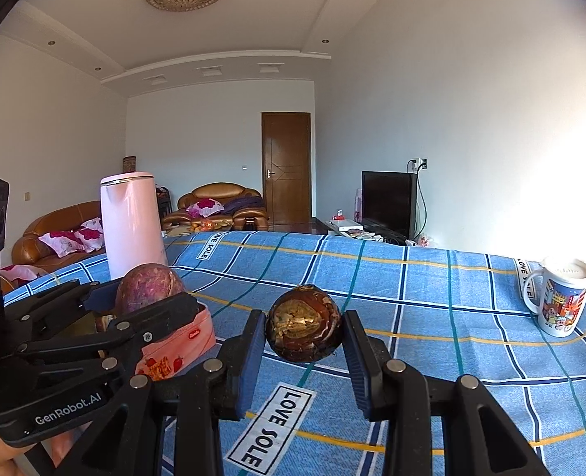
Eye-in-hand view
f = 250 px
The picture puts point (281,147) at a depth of 433.0 cm.
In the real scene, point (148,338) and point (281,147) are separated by 455.0 cm, point to point.
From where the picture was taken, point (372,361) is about 7.7 cm away.
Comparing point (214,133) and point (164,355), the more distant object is point (214,133).
